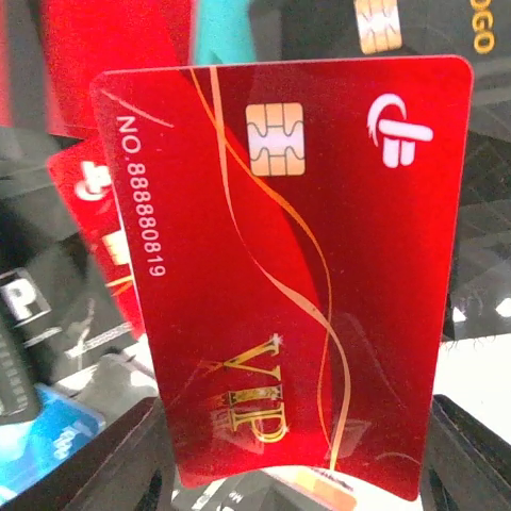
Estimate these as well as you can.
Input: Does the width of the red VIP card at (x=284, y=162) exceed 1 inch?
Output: Yes.
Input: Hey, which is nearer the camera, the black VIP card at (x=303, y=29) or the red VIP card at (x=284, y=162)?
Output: red VIP card
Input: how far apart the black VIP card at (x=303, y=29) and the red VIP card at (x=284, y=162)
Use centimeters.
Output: 4.7
